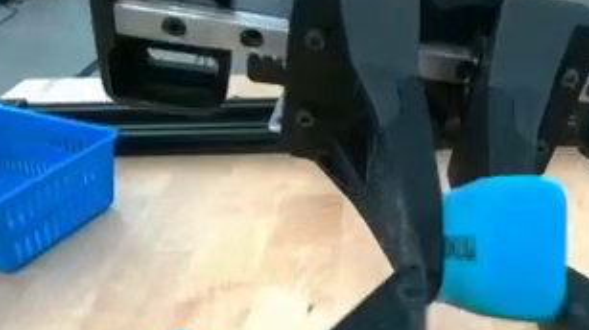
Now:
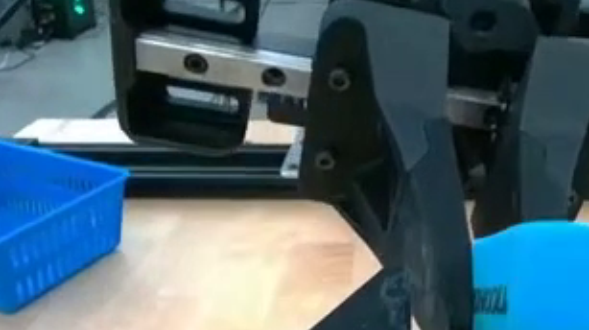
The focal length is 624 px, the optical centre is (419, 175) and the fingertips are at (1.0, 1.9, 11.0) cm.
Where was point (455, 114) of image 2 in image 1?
[428, 70]
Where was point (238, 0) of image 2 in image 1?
out of view
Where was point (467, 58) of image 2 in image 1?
[439, 14]
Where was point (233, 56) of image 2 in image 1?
[210, 18]
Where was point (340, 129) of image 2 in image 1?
[318, 88]
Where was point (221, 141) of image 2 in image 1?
[202, 101]
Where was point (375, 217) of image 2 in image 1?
[354, 172]
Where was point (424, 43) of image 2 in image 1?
[396, 2]
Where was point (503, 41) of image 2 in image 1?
out of view
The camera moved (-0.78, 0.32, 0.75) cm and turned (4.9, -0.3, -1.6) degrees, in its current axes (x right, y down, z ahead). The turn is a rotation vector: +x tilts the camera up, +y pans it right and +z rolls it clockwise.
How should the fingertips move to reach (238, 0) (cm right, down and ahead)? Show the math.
In image 1: out of view, so can't triangulate
Estimated depth ≈ 15.5 cm
Right of the camera = (x - centre x) * depth / focal length = (238 - 419) * 15.5 / 624 = -4.5 cm
Down from the camera = (y - centre y) * depth / focal length = (0 - 175) * 15.5 / 624 = -4.3 cm
From the fingertips = (right, down, depth) - fingertips = (-4.5, -4.3, 15.5) - (1.0, 1.9, 11.0) = (-5.5, -6.2, 4.5) cm
Between the fingers? no
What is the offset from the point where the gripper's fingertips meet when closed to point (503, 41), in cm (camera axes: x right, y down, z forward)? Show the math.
In image 1: out of view, so can't triangulate
Estimated depth ≈ 15.9 cm
Right of the camera = (x - centre x) * depth / focal length = (503 - 419) * 15.9 / 624 = 2.1 cm
Down from the camera = (y - centre y) * depth / focal length = (41 - 175) * 15.9 / 624 = -3.4 cm
From the fingertips = (right, down, depth) - fingertips = (2.1, -3.4, 15.9) - (1.0, 1.9, 11.0) = (1.1, -5.3, 4.9) cm
Between the fingers? no
